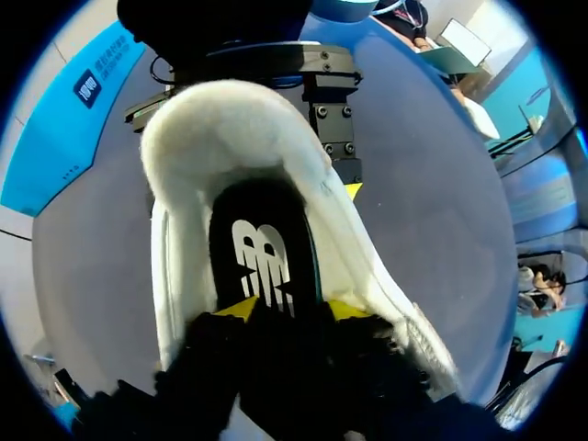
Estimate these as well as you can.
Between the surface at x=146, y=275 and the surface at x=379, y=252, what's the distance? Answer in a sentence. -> The distance from the surface at x=146, y=275 to the surface at x=379, y=252 is 20.2 cm.
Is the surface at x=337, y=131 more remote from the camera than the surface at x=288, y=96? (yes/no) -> No.
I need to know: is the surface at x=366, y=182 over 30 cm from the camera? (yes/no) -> No.
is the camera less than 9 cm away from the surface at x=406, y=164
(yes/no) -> No.
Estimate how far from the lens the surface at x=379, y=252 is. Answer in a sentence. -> The distance from the camera to the surface at x=379, y=252 comes out to 14.9 cm.
